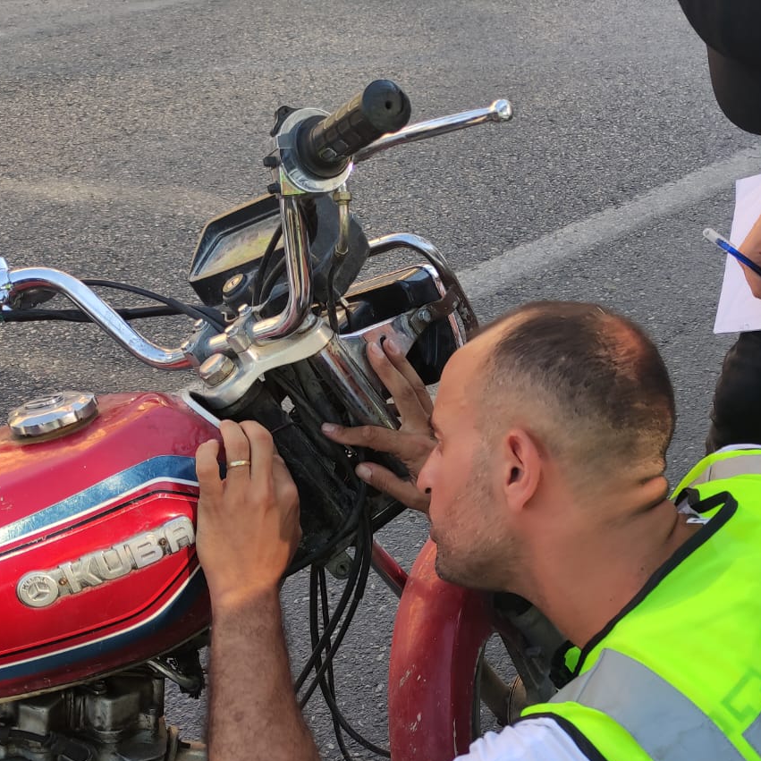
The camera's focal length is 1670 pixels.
Input: Quick question, how long is the chrome fuel cap?
(1) 0.12 m
(2) 0.08 m
(3) 0.18 m
(4) 0.28 m
Output: (2)
Input: Could you estimate how far the chrome fuel cap is from the camera?
(1) 0.86 m
(2) 2.22 m
(3) 0.54 m
(4) 1.38 m
Output: (4)
